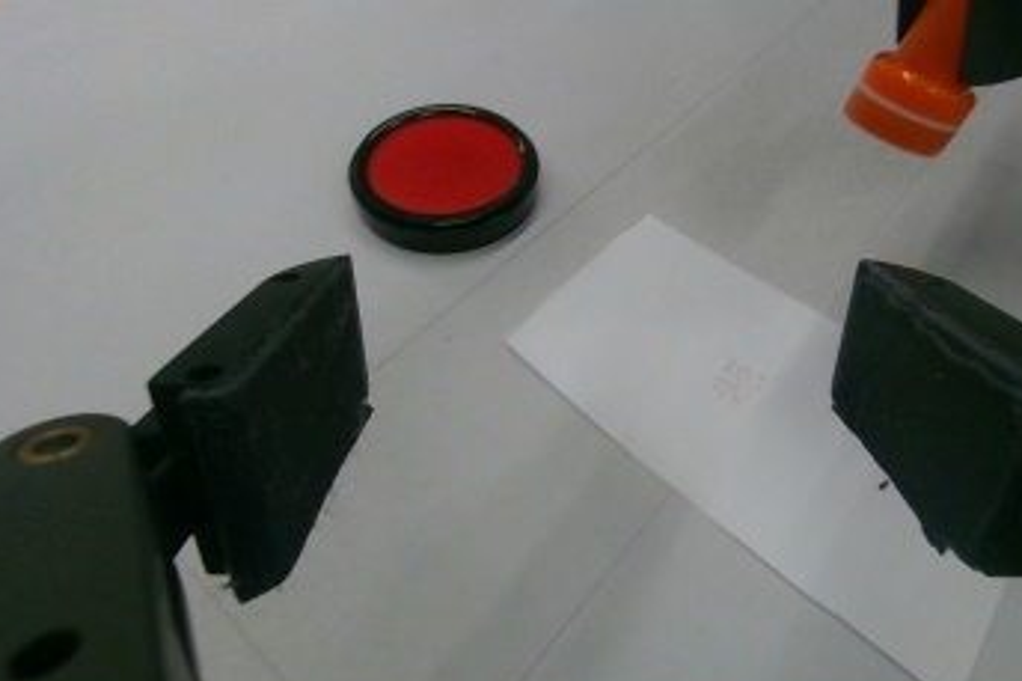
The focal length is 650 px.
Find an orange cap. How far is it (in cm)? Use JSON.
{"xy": [910, 102], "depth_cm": 14.3}
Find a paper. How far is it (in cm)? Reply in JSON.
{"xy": [681, 352], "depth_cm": 20.2}
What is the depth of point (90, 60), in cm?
28.5
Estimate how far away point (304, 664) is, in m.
0.15
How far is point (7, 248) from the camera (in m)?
0.22
